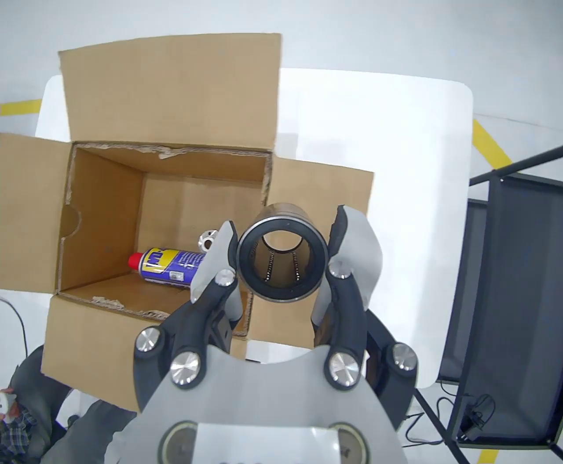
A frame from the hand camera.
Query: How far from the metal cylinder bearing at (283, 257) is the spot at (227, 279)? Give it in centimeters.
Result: 5.7 cm.
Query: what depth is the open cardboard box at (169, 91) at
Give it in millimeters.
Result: 245 mm.
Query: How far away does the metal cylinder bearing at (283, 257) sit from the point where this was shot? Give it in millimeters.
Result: 140 mm.
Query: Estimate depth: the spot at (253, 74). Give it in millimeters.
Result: 226 mm.
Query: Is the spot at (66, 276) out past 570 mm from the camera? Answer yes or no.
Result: No.
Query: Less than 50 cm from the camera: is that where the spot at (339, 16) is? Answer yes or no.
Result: No.
